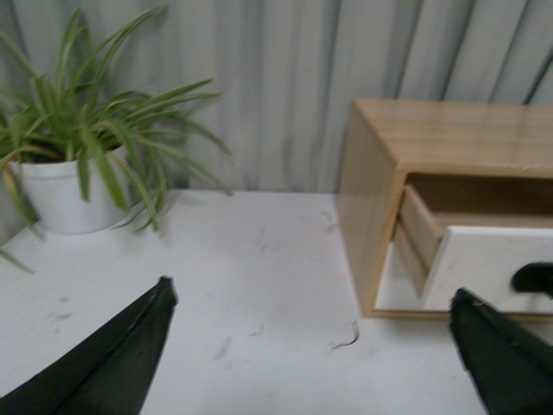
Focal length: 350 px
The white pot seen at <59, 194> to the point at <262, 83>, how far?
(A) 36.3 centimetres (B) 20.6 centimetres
A
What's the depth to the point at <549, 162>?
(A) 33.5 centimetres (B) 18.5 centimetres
A
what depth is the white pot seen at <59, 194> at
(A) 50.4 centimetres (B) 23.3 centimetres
A
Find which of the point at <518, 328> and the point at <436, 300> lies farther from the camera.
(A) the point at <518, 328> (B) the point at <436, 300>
B
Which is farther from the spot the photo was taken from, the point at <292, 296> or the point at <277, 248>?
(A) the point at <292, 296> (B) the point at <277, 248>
B
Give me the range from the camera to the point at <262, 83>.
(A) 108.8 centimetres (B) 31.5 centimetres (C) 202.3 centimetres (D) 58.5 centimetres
D
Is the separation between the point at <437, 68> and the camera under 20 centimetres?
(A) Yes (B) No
B
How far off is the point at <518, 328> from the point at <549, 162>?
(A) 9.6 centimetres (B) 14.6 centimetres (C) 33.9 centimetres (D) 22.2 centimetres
C
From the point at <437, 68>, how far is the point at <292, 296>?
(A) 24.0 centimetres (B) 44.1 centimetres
B
